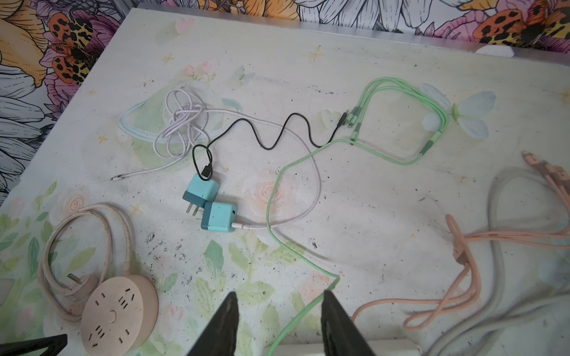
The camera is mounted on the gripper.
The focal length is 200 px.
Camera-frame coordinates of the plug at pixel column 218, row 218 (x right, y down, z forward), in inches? (-3.6, 1.6, 11.7)
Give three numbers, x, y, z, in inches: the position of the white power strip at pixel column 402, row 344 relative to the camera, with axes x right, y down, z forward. (5.7, 6.7, 9.1)
